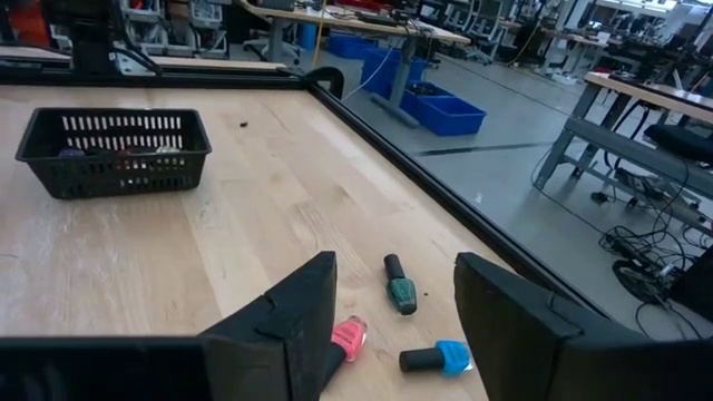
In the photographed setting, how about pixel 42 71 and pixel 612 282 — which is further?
pixel 612 282

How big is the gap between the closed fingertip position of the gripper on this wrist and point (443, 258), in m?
0.29

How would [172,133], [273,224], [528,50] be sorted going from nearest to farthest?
1. [273,224]
2. [172,133]
3. [528,50]

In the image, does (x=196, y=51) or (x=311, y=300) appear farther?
(x=196, y=51)

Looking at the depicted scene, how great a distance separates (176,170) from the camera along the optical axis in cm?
36.7

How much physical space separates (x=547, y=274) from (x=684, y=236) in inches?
105.31

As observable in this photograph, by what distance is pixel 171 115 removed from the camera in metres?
0.42

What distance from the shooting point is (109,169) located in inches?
13.15

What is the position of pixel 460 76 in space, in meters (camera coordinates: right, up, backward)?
(1.478, 1.829, -5.185)

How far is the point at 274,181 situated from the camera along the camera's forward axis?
1.470ft

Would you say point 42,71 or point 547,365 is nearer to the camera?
point 547,365

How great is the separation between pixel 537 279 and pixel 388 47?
3.58 meters

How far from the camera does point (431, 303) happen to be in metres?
0.33

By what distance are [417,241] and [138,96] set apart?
0.50 metres

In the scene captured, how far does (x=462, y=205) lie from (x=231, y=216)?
0.28m

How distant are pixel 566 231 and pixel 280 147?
220.6 centimetres

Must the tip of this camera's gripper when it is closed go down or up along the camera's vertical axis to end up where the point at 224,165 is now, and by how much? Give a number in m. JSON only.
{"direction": "up", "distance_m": 0.065}

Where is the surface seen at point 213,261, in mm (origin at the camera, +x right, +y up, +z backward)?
(-129, -52, -318)

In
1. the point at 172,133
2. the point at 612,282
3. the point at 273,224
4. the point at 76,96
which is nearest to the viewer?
the point at 273,224

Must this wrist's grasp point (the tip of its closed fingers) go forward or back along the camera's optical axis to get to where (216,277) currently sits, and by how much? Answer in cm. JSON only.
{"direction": "forward", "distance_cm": 19.5}

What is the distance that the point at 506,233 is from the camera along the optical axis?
421 millimetres

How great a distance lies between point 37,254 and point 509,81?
19.326ft

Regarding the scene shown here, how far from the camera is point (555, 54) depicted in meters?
5.52

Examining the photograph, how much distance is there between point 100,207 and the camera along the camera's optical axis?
34.4 centimetres

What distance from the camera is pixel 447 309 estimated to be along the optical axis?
326 mm

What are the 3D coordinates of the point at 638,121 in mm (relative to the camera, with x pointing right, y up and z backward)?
(2175, 625, -2754)

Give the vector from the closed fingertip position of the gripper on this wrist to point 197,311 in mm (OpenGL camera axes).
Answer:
(-134, -65, -164)
